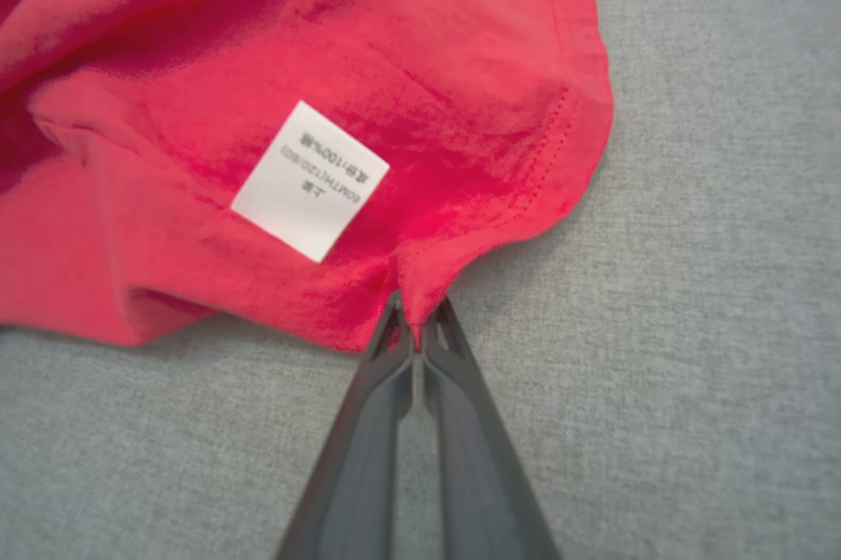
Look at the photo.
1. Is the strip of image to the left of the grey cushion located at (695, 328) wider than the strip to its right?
yes
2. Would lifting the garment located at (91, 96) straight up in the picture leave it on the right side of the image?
no
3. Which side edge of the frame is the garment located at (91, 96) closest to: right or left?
left
